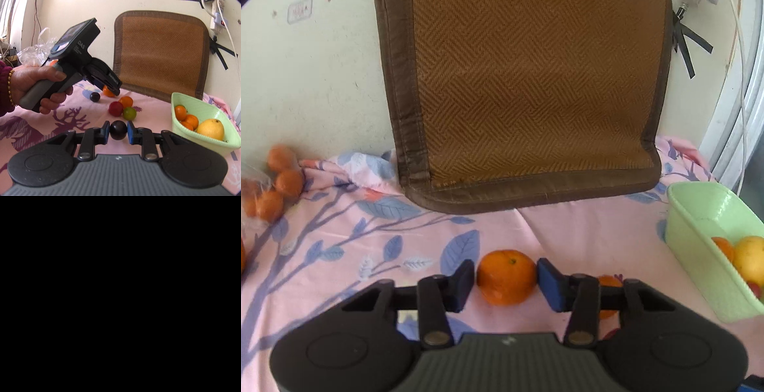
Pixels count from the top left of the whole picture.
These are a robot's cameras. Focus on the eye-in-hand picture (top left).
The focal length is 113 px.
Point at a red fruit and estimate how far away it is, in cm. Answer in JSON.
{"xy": [116, 109], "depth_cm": 21.9}
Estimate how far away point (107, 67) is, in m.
0.188
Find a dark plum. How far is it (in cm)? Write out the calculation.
Pixel: (118, 132)
Opposite edges: (118, 120), (118, 140)
Span in the image = 140 - 120 = 20 px
Real span ~ 2.5 cm
Distance = focal length * real span / span in the image = 113 * 2.5 / 20 = 14.1 cm
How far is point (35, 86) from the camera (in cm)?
13.6
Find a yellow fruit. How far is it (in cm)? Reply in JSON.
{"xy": [211, 129], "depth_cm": 13.7}
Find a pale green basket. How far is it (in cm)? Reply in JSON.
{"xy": [195, 104], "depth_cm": 24.8}
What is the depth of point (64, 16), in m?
0.473
